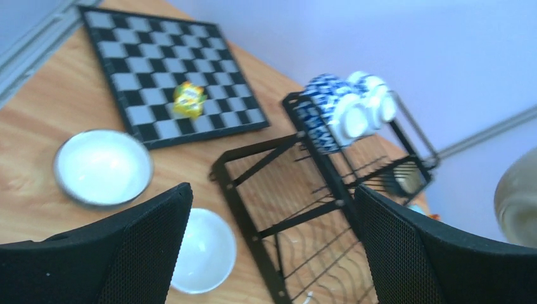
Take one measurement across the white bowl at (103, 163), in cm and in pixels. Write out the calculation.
Physical size ≈ 10.7 cm
Edge pixels: (103, 130), (103, 205)
Size in the image = 205 - 130 = 75 px
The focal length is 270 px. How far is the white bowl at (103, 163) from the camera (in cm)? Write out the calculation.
Depth = focal length * physical size / size in the image = 270 * 10.7 / 75 = 38.5 cm
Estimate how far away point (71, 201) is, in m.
0.37
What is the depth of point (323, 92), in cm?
35.2
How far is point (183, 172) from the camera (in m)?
0.49
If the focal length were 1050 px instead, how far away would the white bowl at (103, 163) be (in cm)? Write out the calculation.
Depth = focal length * physical size / size in the image = 1050 * 10.7 / 75 = 149.8 cm
